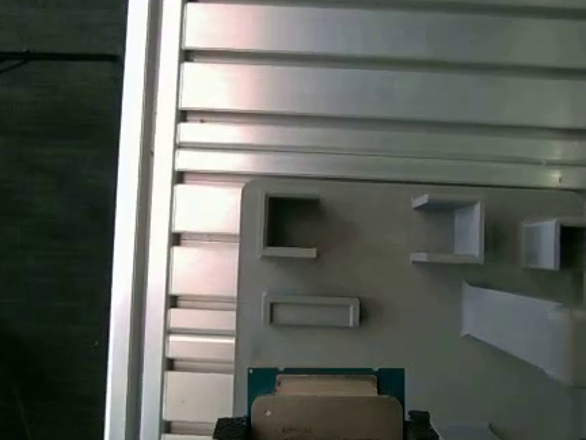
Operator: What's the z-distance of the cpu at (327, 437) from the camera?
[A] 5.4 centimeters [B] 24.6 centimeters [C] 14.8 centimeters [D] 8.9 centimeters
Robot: C
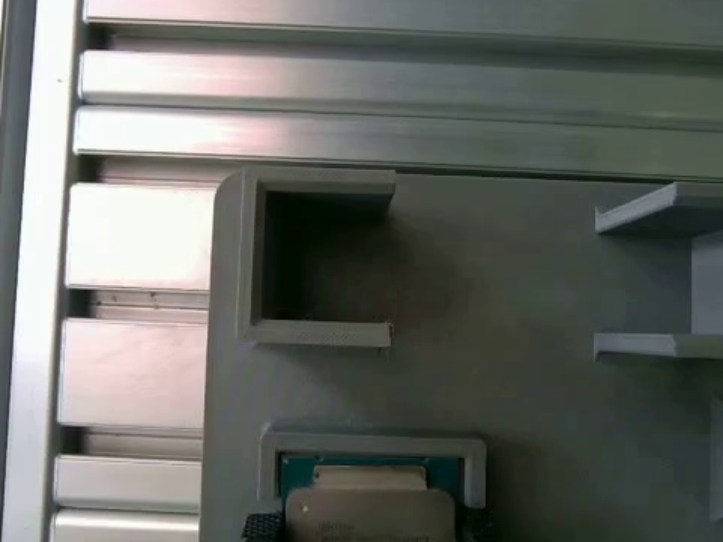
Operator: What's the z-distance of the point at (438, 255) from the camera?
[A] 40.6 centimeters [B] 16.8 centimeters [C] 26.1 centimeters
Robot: B
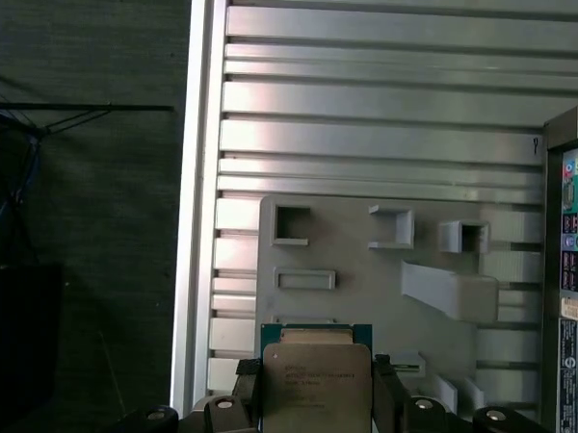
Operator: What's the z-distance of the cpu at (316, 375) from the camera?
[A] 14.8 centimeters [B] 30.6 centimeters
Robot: A
